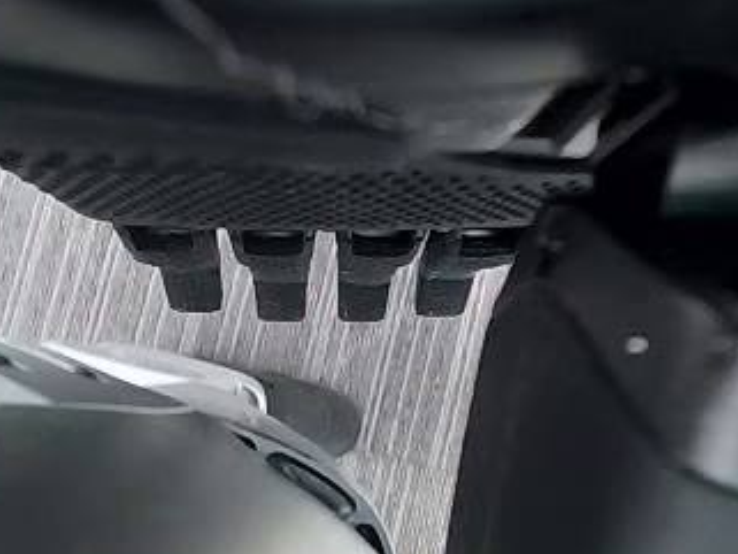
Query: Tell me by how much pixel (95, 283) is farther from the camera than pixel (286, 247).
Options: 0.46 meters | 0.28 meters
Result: 0.46 meters
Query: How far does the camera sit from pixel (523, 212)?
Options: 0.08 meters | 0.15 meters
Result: 0.08 meters
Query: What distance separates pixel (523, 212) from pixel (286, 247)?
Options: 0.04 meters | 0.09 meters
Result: 0.04 meters
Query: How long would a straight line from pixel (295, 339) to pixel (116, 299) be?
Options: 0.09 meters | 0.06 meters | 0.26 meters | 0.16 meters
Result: 0.16 meters
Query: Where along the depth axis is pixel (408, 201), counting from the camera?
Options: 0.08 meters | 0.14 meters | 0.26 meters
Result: 0.08 meters
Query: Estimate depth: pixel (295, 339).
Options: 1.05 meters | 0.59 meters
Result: 0.59 meters
